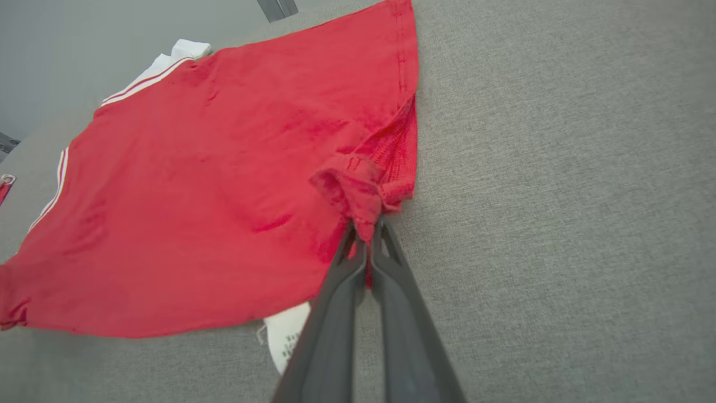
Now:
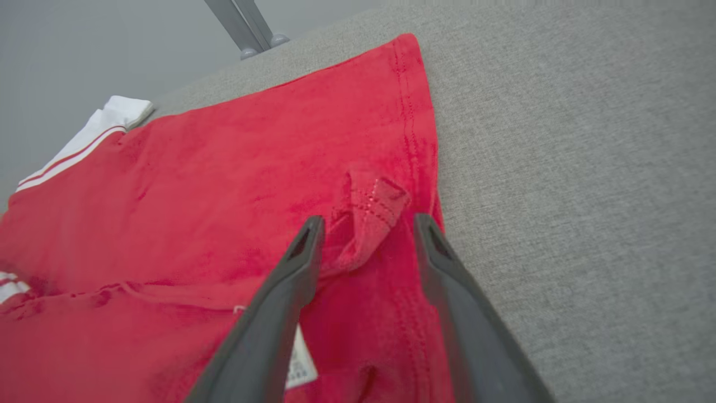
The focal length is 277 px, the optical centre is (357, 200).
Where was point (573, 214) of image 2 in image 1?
[492, 86]
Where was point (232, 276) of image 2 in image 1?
[283, 132]
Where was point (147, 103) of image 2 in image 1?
[208, 45]
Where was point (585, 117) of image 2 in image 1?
[510, 39]
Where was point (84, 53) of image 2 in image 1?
[135, 17]
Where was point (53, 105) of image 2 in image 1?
[101, 64]
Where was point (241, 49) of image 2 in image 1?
[269, 19]
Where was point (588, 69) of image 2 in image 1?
[518, 13]
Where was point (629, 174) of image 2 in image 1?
[529, 66]
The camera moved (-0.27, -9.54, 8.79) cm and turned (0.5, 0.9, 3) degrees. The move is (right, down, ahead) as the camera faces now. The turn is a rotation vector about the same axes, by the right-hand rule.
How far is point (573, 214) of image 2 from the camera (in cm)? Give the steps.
In image 1: (492, 86)
Lens distortion: small
With the camera's turn undone = (492, 86) rotated by (-0.5, -0.9, -3) degrees = (480, 83)
Disparity in y = 83 − 214 = -131 px
Pixels from centre = 83 − 200 = -117 px
Depth = (focal length × move down − pixels from centre × move ahead) / disparity = (277 × (-9.54) − (-117) × 8.79) / (-131) = (-2642.58 − (-1028.43)) / (-131) = -1614.15 / (-131) = 12.3 cm
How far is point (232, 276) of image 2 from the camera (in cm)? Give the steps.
In image 1: (283, 132)
Lens distortion: small
With the camera's turn undone = (283, 132) rotated by (-0.5, -0.9, -3) degrees = (275, 138)
Disparity in y = 138 − 276 = -138 px
Pixels from centre = 138 − 200 = -62 px
Depth = (focal length × move down − pixels from centre × move ahead) / disparity = (277 × (-9.54) − (-62) × 8.79) / (-138) = (-2642.58 − (-544.98)) / (-138) = -2097.6 / (-138) = 15.2 cm
